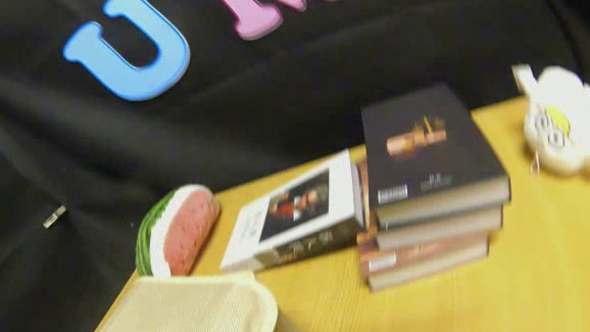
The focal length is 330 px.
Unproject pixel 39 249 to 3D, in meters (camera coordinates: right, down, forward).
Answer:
(-0.870, 0.315, 0.873)

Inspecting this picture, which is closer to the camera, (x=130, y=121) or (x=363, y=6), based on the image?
(x=363, y=6)

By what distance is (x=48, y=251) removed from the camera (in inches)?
35.54

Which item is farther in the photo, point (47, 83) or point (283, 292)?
point (47, 83)

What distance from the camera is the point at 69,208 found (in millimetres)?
1027

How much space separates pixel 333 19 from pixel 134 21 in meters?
0.470

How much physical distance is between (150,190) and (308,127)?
0.571 metres

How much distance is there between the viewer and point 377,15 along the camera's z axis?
0.660 m

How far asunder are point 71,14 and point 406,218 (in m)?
0.927

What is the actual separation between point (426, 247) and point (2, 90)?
1276mm

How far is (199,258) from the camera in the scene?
27.87 inches

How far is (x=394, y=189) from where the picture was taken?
1.286ft

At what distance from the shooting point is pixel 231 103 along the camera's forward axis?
82.5cm

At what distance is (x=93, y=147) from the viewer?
2.995 ft

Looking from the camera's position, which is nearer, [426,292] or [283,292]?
[426,292]

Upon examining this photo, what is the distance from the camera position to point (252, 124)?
2.789 feet

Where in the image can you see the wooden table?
(523,293)

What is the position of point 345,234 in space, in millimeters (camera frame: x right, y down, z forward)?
(76, 107, 474)
